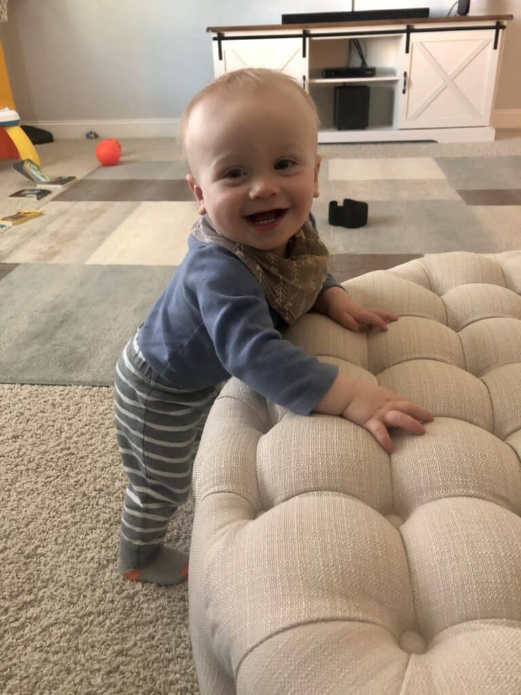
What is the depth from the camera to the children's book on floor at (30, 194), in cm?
245.7
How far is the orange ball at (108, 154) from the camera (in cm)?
284.6
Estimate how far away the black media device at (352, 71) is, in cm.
306.6
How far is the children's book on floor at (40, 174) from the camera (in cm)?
256.1
